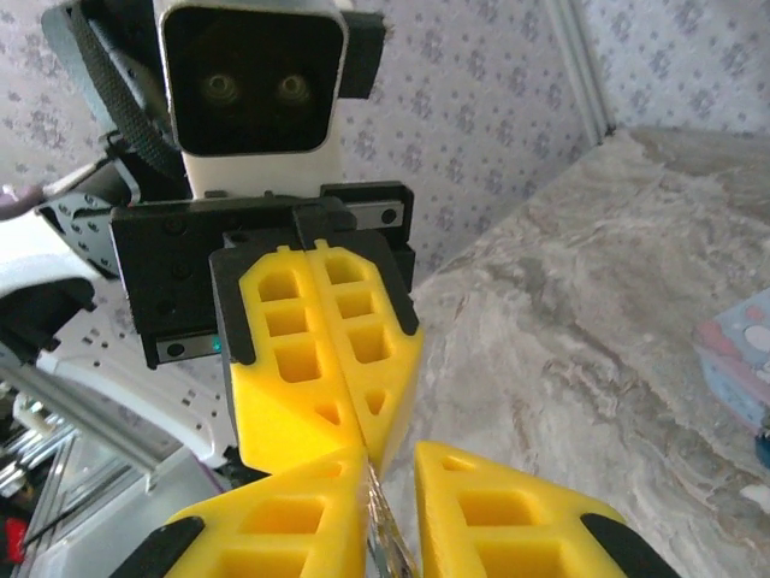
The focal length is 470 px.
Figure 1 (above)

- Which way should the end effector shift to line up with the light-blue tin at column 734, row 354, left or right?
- My answer: right.
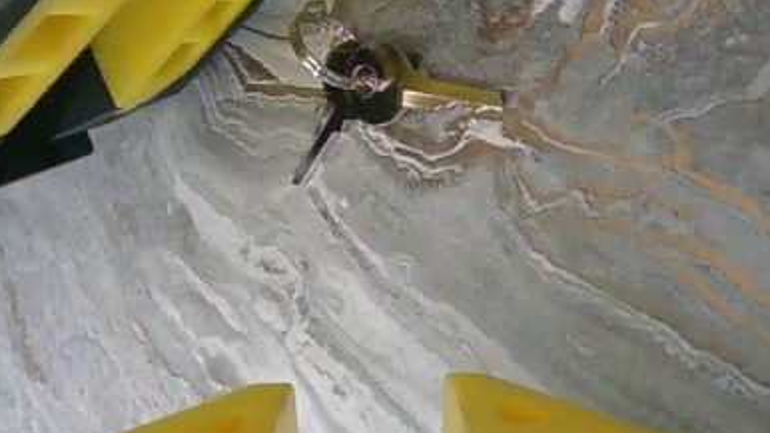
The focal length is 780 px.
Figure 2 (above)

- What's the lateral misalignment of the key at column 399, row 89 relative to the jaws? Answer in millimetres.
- For the key at column 399, row 89: 5 millimetres right.
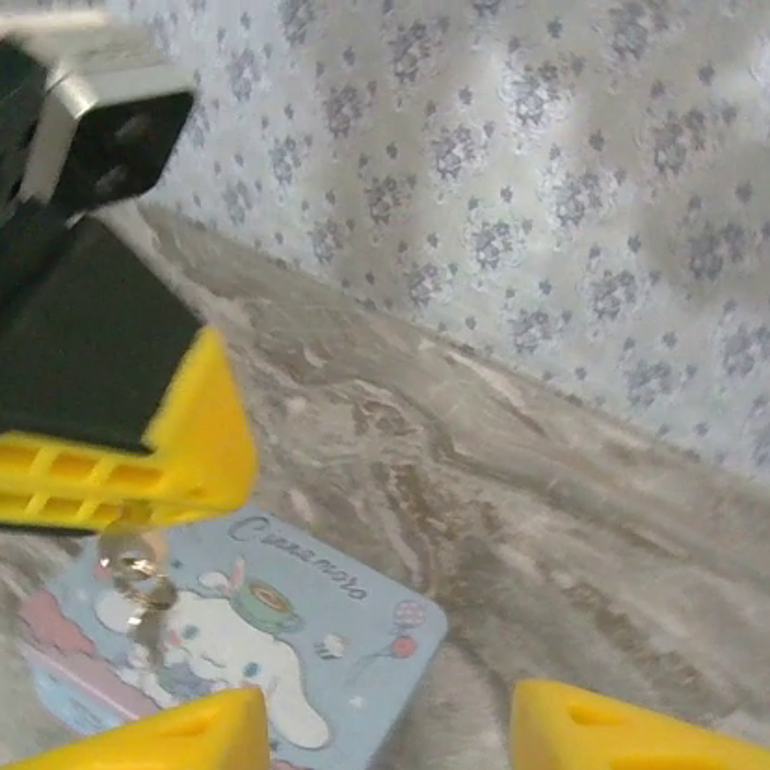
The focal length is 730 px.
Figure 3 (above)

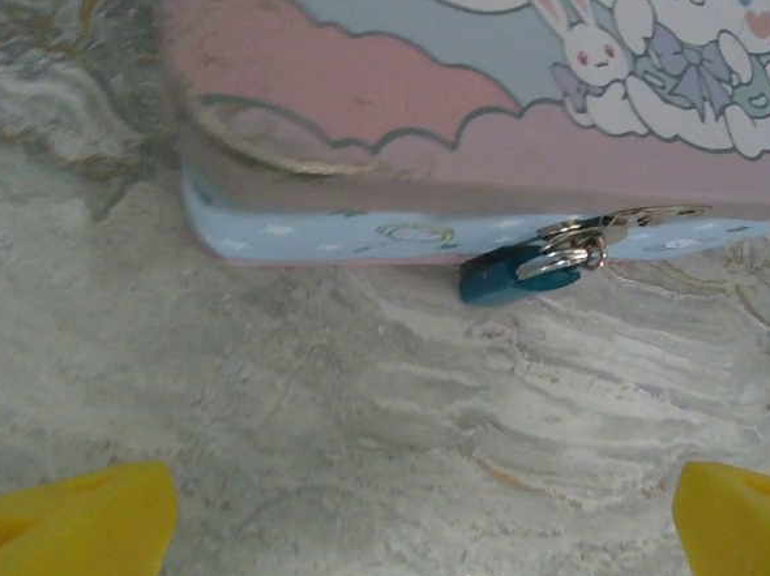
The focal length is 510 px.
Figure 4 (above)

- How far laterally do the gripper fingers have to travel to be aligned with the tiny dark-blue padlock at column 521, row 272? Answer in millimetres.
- Around 26 millimetres right.
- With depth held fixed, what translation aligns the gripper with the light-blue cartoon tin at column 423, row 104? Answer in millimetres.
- Go 0 millimetres right and 65 millimetres up.
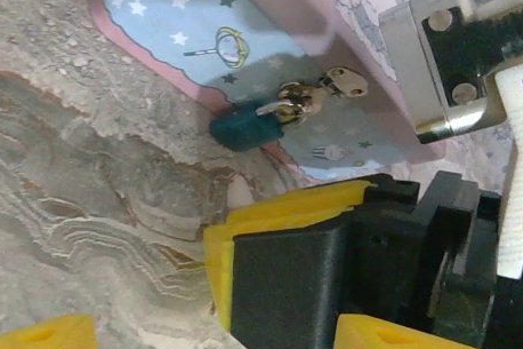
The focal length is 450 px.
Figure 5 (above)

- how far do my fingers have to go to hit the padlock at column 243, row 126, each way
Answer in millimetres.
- 15 millimetres right, 2 millimetres up and 119 millimetres forward.
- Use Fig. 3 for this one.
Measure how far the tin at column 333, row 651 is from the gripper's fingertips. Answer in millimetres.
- Around 258 millimetres to the tin at column 333, row 651.
